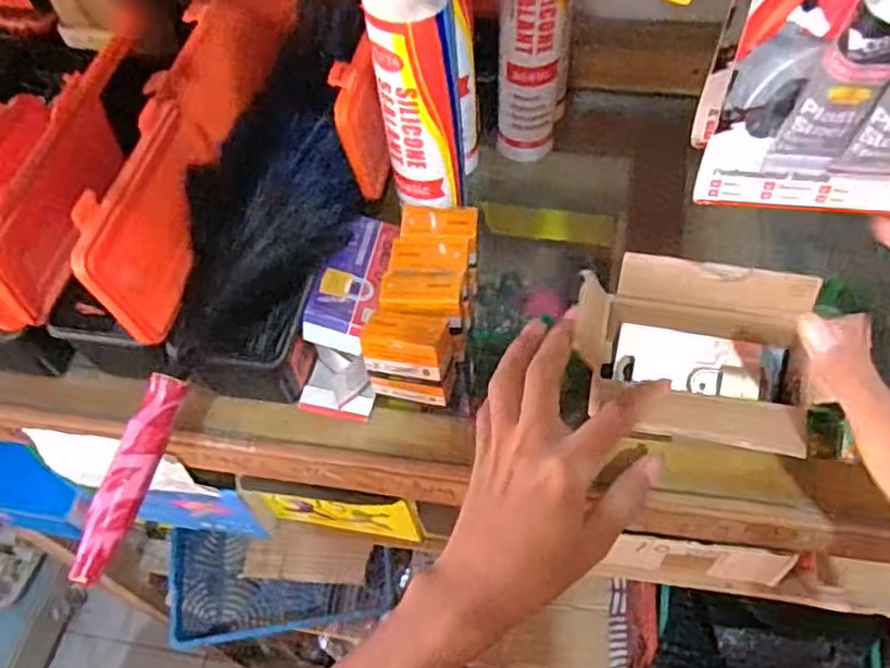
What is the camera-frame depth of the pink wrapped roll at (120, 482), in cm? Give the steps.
Opposite edges: (176, 376), (76, 588)
Physical span across the line of sight ≈ 13.2 cm
Span in pixels = √((176 − 76)² + (588 − 376)²) = 234 px
Focal length ≈ 730 px
Distance from the camera = focal length × physical span ÷ span in pixels = 730 × 13.2 ÷ 234 = 41.2 cm
